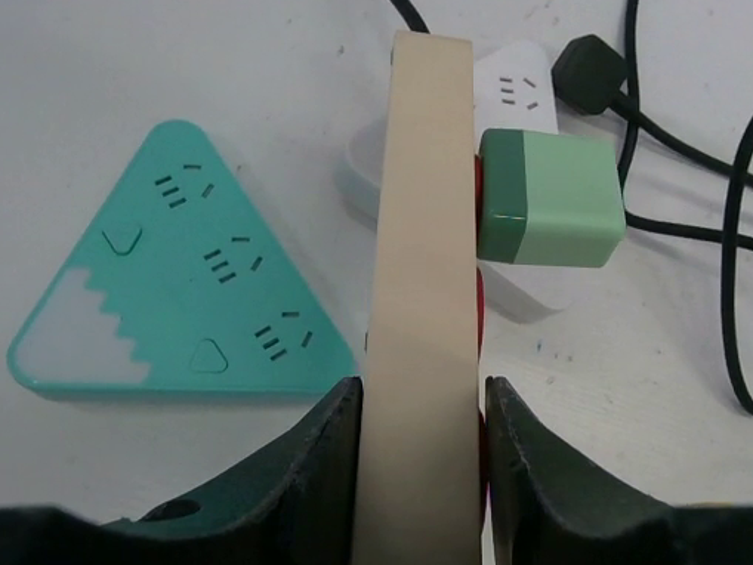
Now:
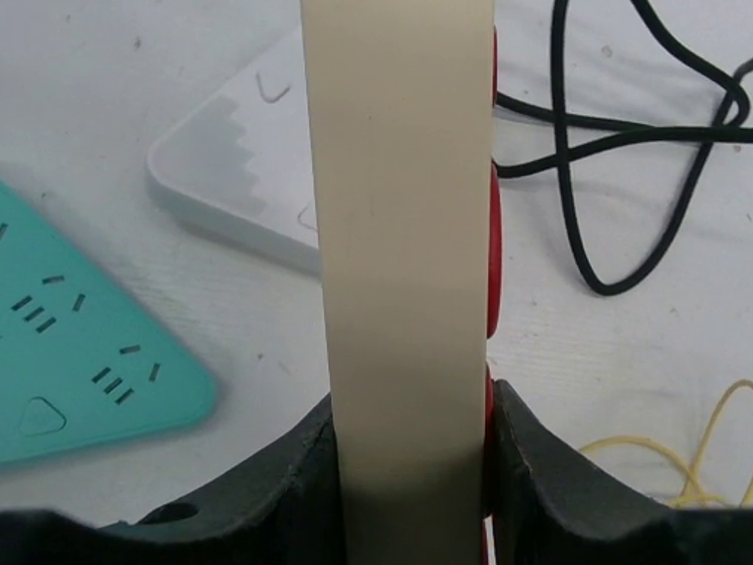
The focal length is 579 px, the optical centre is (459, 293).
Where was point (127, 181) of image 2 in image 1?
[310, 167]
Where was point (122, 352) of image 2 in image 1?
[283, 315]
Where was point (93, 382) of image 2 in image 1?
[256, 336]
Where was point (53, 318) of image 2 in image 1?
[234, 273]
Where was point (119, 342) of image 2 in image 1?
[282, 305]
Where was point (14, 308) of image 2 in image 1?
[205, 257]
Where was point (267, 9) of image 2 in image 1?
[456, 35]
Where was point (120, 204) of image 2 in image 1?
[300, 186]
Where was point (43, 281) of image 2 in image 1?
[232, 239]
